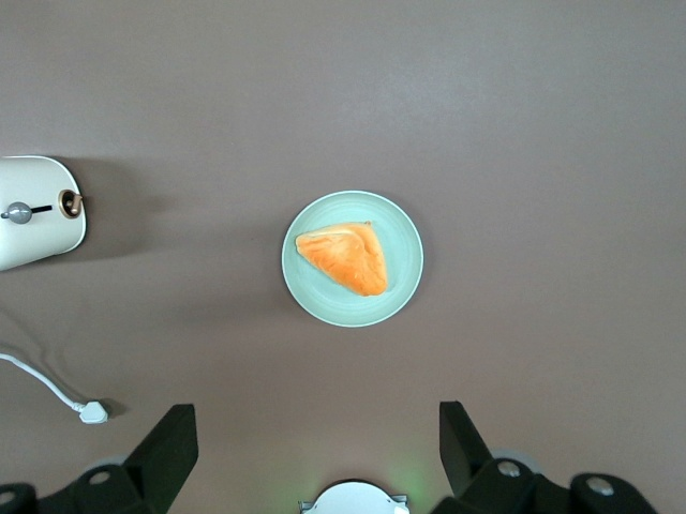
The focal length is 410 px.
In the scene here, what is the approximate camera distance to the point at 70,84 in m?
0.551

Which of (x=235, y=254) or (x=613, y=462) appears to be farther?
(x=613, y=462)

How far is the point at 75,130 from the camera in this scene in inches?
22.22

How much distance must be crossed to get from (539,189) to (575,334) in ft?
0.776

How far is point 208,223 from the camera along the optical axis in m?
0.594

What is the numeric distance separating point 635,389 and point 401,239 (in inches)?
18.01

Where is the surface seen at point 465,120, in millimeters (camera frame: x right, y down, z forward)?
(160, -187, 559)

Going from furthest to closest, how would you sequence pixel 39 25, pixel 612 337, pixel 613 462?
pixel 613 462, pixel 612 337, pixel 39 25

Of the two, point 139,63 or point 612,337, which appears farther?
point 612,337

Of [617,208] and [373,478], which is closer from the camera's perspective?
[617,208]

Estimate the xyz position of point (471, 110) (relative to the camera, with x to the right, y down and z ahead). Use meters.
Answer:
(0.167, -0.199, 0.556)

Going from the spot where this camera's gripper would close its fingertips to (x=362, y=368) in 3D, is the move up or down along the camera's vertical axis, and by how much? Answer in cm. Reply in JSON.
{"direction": "down", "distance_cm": 12.1}

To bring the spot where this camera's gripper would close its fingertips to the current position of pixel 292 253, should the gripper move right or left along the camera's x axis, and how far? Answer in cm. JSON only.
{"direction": "left", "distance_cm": 6.9}

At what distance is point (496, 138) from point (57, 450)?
2.802 feet

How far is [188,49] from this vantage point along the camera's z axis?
540 mm

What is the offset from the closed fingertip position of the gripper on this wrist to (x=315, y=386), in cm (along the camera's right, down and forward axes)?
(-4.1, 15.1, 50.0)

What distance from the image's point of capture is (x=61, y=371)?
25.63 inches

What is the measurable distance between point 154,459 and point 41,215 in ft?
1.687

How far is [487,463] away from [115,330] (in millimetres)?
666

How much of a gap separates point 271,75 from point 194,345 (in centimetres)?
41.3

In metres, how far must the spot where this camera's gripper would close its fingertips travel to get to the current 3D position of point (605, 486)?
0.094

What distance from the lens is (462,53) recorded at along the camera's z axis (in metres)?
0.539

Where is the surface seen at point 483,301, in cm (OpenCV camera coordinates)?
(20.5, 6.6, 62.1)

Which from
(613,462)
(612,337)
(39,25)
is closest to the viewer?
(39,25)

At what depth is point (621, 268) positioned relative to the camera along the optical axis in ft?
1.994

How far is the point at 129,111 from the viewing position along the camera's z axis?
0.559m

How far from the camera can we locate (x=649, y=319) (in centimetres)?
62.8
